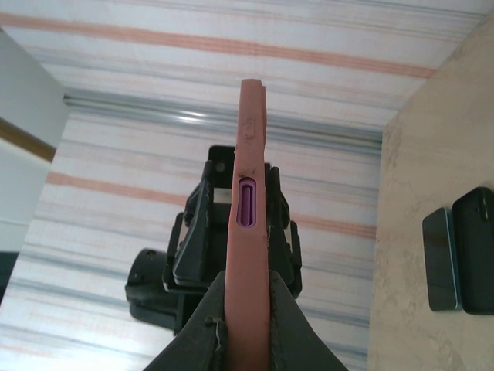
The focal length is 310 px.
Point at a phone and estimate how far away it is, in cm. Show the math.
Pixel: (443, 286)
Edges: (435, 211), (445, 310)
Span in pixels = √((445 − 435)² + (310 − 211)²) = 100 px
Physical span ≈ 14.5 cm
Depth = focal length × physical span / span in pixels = 310 × 14.5 / 100 = 45.0 cm
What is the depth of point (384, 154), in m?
0.77
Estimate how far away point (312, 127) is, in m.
0.86
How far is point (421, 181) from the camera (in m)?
0.56
